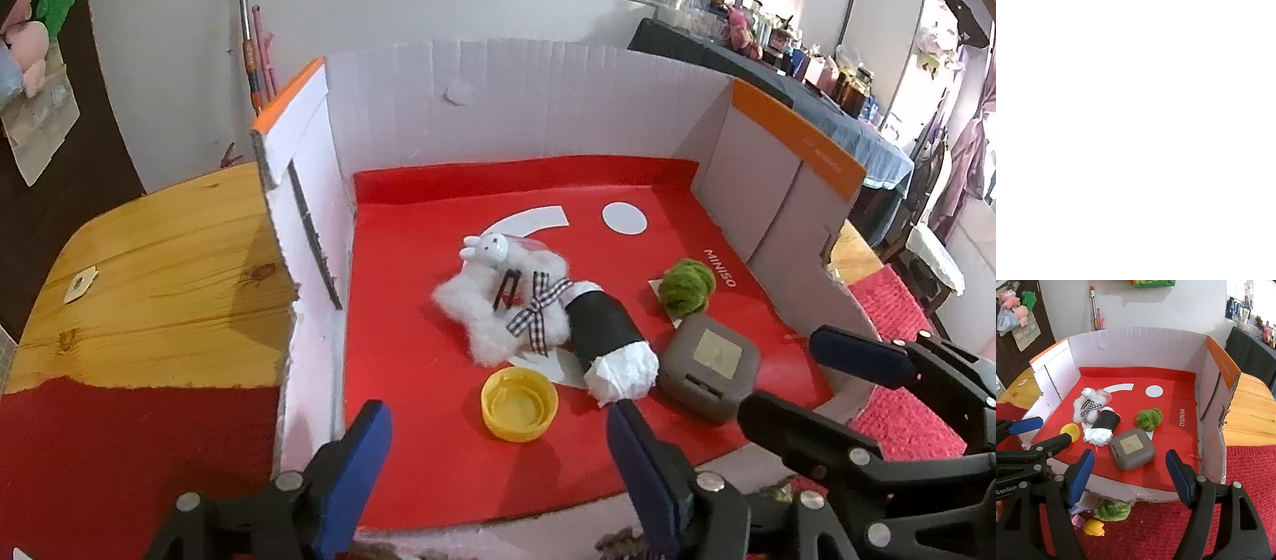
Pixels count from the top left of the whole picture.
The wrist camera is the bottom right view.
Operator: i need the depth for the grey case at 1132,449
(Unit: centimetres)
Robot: 14.7 cm
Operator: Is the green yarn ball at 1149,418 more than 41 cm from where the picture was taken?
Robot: no
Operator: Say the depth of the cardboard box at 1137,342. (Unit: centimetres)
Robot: 21.1 cm
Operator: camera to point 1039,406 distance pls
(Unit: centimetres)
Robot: 19.0 cm
